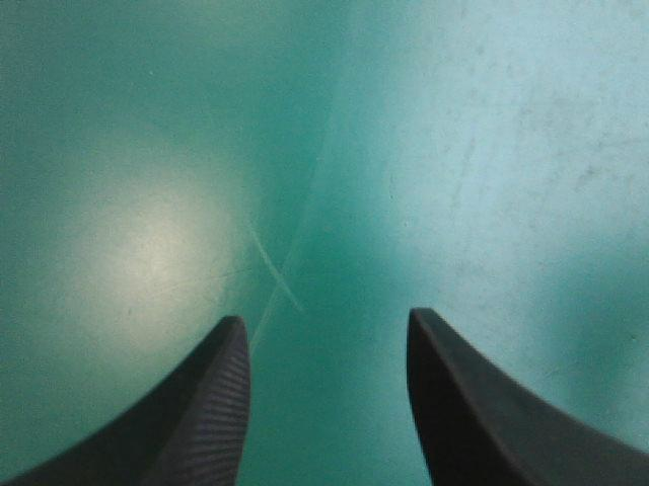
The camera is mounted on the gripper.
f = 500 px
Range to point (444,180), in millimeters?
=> About 243 mm
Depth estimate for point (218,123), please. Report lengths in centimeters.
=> About 25.2 cm
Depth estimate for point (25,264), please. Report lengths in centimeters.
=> About 25.8 cm
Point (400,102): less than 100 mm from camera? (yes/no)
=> No
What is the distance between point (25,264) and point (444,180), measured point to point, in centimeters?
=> About 21.5 cm
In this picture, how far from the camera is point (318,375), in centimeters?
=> About 24.6 cm
